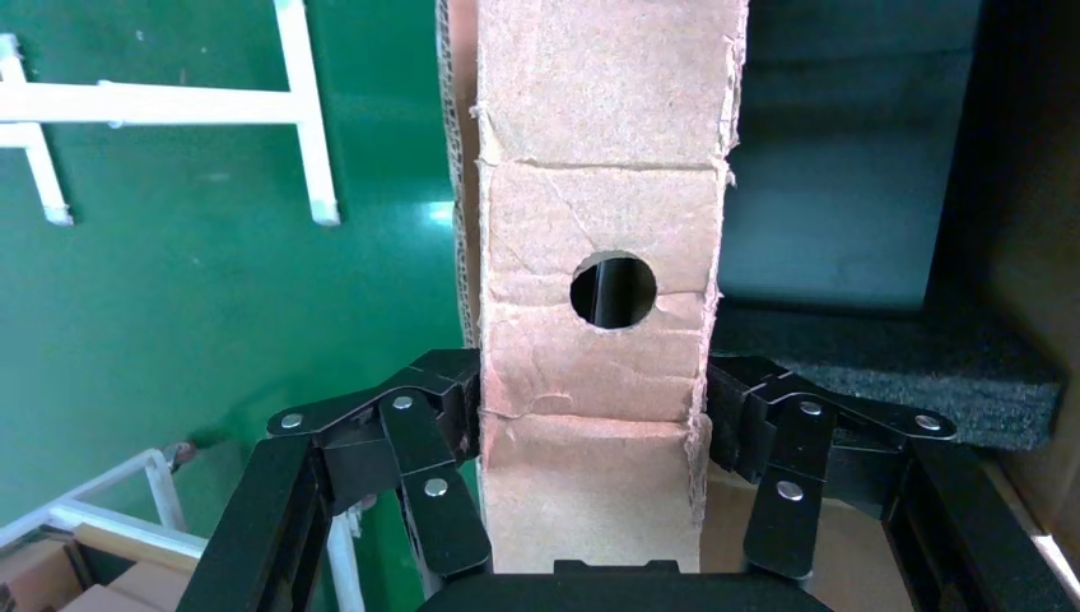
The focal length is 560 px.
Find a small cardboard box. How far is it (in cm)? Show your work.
Position in the image: (599, 242)
Edge pixels: (482, 286), (715, 286)
Size in pixels = 715 - 482 = 233 px
True size: about 5.1 cm
Distance from the camera = focal length * true size / size in pixels = 560 * 5.1 / 233 = 12.3 cm
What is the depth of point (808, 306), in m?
0.395
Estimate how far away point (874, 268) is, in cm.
37.3
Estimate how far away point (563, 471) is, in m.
0.132
